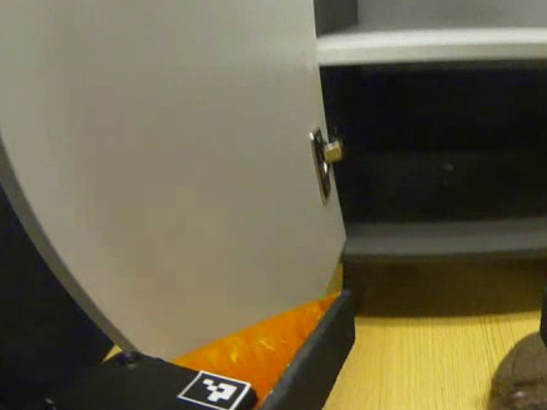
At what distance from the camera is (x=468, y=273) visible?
41.7 centimetres

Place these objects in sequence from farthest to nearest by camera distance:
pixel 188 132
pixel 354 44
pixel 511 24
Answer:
pixel 511 24 → pixel 354 44 → pixel 188 132

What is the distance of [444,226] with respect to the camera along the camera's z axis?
0.362 metres

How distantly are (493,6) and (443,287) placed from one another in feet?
1.326

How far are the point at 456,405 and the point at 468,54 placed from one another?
0.333 metres

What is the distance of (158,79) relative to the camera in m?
0.157

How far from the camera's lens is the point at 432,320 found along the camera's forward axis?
0.384m

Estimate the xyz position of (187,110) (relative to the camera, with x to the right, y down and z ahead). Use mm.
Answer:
(-41, -44, 177)

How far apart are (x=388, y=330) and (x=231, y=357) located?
0.316 m

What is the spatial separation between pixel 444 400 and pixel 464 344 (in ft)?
0.248

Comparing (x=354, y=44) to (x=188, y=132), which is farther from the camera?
(x=354, y=44)

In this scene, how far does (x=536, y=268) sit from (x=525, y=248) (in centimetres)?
12.5

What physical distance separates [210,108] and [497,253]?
273 mm

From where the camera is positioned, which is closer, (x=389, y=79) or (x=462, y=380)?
(x=462, y=380)

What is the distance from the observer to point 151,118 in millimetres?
158

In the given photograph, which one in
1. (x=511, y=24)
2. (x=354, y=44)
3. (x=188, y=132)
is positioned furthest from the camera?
(x=511, y=24)

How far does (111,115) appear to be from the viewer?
0.454 feet

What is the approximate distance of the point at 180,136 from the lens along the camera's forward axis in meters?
0.175

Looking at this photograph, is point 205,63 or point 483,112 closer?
point 205,63

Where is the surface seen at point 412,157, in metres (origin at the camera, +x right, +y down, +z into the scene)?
(0.178, -0.069, 0.491)

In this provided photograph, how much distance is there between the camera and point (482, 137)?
46.4 cm

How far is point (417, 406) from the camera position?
0.304 metres

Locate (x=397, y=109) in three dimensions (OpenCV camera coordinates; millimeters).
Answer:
(161, -143, 497)
